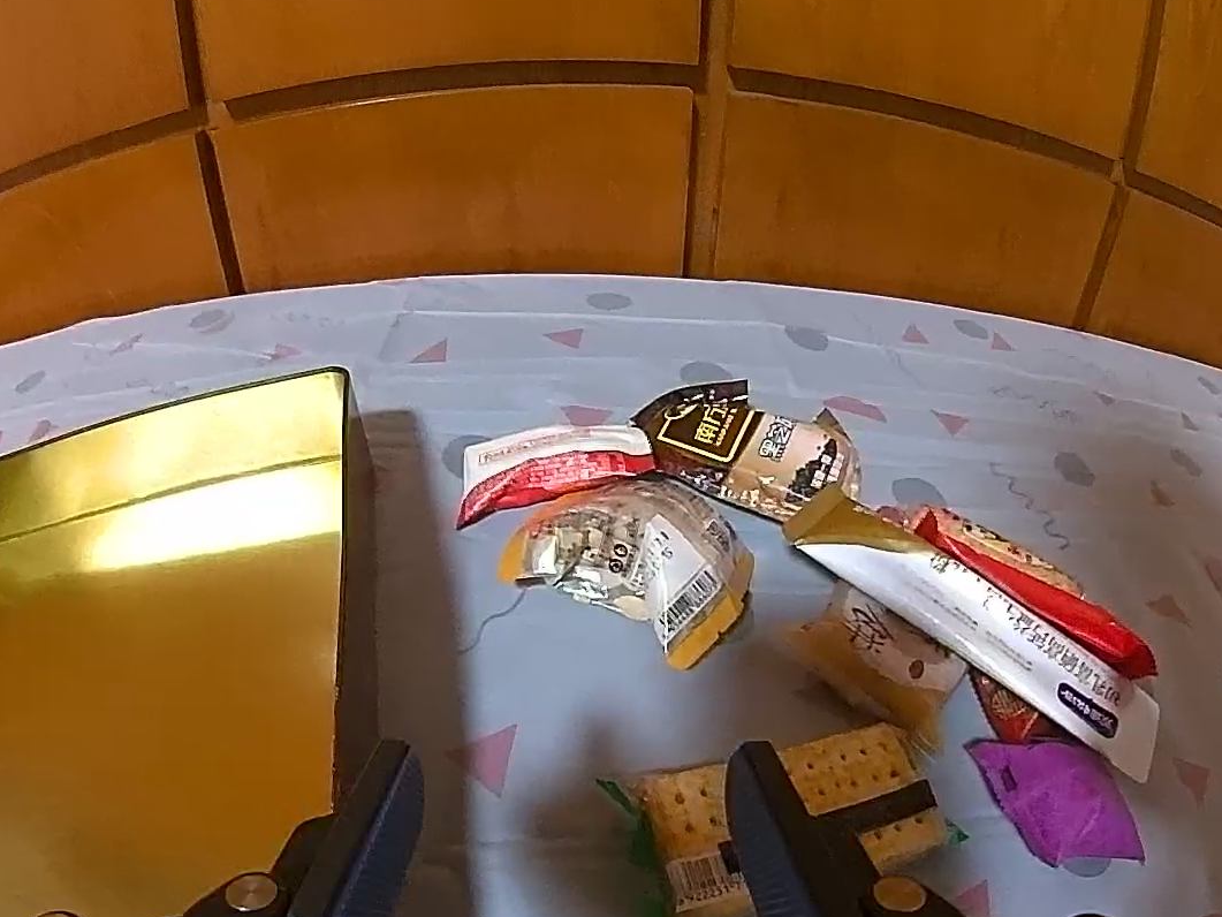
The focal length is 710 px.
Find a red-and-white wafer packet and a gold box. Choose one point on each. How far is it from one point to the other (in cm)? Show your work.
Red-and-white wafer packet: pixel (533, 465), depth ≈ 27.8 cm
Gold box: pixel (92, 689), depth ≈ 22.6 cm
Offset in the image plane ≈ 19.2 cm
Depth offset = 27.8 - 22.6 = 5.2 cm
Total distance = sqrt(offset in the image plane^2 + depth offset^2) = sqrt(19.2^2 + 5.2^2) = 19.9 cm
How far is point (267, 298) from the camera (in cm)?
45.9
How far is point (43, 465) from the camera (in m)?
0.27
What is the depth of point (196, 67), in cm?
36.7
